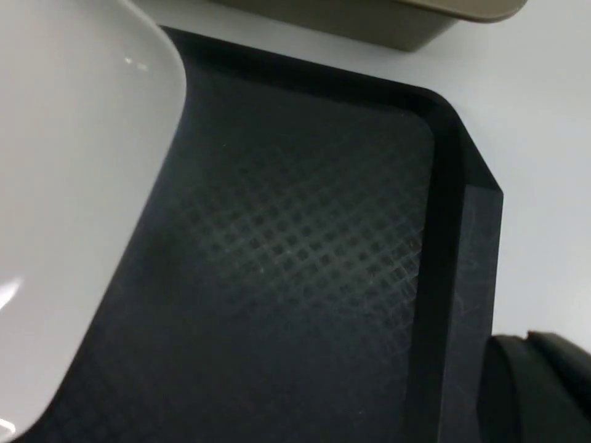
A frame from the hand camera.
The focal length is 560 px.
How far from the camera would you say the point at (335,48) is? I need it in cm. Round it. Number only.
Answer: 39
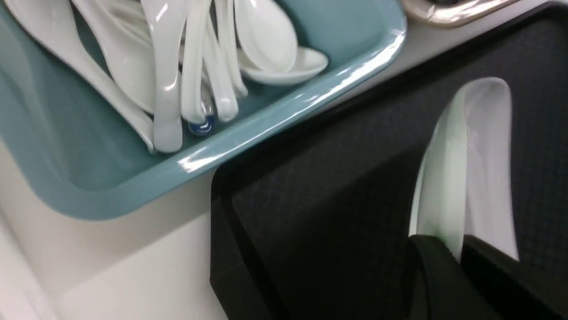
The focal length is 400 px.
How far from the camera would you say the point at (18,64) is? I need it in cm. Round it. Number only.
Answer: 24
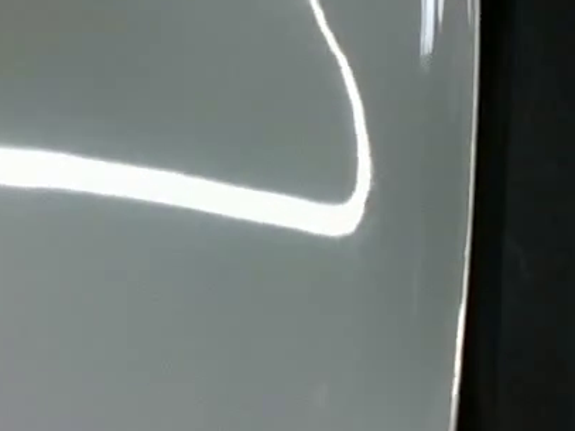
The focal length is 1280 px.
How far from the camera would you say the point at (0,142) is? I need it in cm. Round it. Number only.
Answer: 33
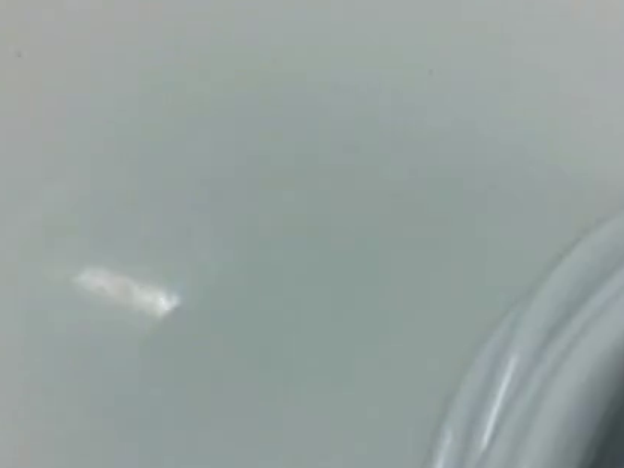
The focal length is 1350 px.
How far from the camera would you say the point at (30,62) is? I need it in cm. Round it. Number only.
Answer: 20
